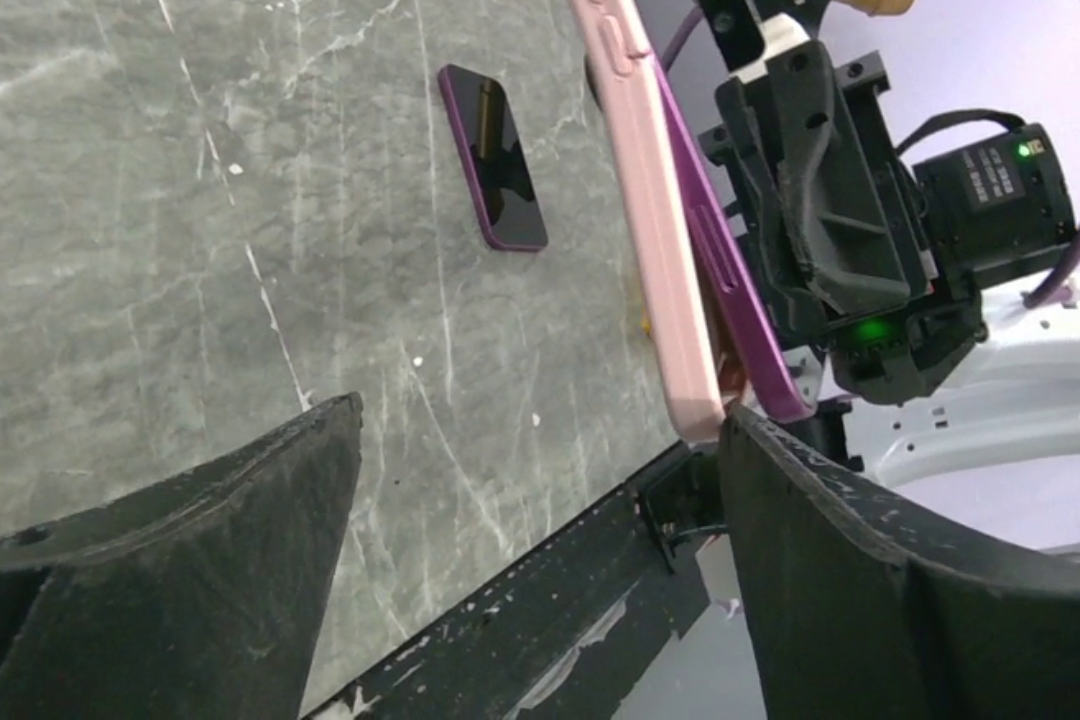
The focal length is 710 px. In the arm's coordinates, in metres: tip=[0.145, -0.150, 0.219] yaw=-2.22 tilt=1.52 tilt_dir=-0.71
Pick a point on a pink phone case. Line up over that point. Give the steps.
Pink phone case: at (684, 354)
Spot straight below the gripper: (105, 577)
Gap right in the picture: about 0.006 m
Gap up in the picture: about 0.006 m
Picture right, in the arm's axes = (cos(yaw), sin(yaw)) = (cos(-2.22), sin(-2.22)) = (-0.605, -0.797)
Picture up, in the arm's axes = (-sin(yaw), cos(yaw)) = (0.797, -0.605)
Move = gap right * picture right + gap up * picture up = 0.006 * (-0.605, -0.797) + 0.006 * (0.797, -0.605) = (0.001, -0.008) m
Target = tip + move = (0.145, -0.150) + (0.001, -0.008) = (0.146, -0.158) m
Length of the move = sqrt(0.001^2 + (-0.008)^2) = 0.008 m
Lined up already (within 0.02 m)? 0.008 < 0.02, so yes
